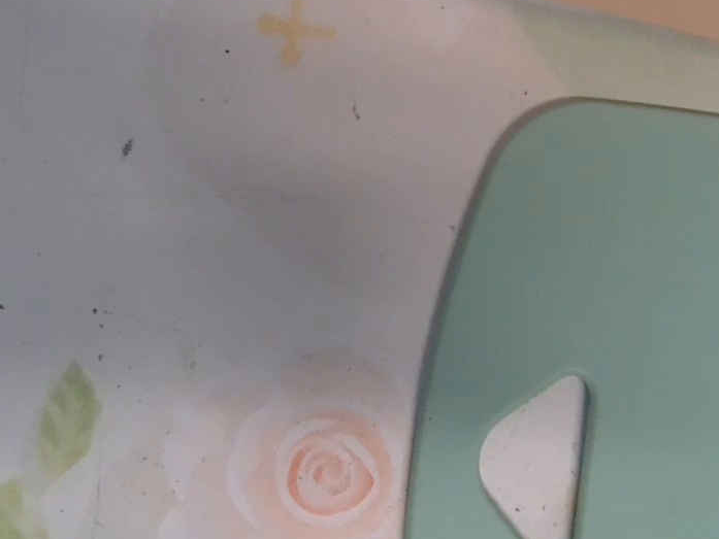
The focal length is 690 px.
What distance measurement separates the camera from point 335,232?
224 millimetres

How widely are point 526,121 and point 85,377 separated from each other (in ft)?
0.519

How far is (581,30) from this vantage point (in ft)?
0.771

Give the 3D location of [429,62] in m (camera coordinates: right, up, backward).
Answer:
(0.024, 0.063, -0.231)

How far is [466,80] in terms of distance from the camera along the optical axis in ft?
0.759

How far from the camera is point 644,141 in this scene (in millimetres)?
231

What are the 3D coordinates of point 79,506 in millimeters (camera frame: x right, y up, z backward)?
(-81, -66, -211)

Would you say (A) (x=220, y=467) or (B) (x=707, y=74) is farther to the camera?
(B) (x=707, y=74)

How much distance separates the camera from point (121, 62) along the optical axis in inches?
8.94

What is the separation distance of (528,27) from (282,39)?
82mm

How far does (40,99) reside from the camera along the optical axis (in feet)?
0.737

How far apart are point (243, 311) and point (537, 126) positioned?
112 mm

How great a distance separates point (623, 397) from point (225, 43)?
6.58 inches

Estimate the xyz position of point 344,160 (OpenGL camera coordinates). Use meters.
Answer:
(-0.004, 0.032, -0.226)

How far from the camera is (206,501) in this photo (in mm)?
213

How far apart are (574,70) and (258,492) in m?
0.165

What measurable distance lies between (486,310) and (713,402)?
84 millimetres

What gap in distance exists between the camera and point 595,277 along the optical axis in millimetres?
225

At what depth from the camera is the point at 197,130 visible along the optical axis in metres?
0.226
